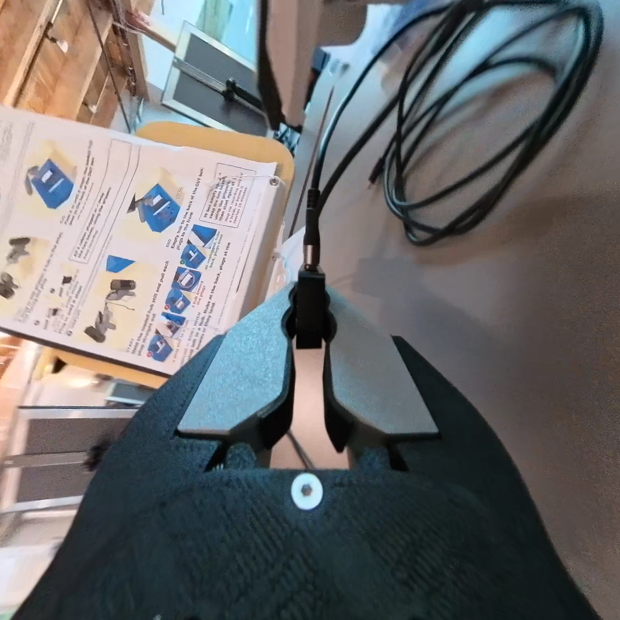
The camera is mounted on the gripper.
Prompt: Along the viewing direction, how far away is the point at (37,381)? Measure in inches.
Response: around 196 in

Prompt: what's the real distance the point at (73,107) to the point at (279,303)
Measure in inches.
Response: around 241 in

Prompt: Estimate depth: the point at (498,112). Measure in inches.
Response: around 7 in

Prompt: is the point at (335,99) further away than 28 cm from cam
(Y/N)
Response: Y

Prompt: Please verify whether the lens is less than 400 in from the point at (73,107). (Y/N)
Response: Y

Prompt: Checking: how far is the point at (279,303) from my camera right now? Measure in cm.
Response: around 11 cm

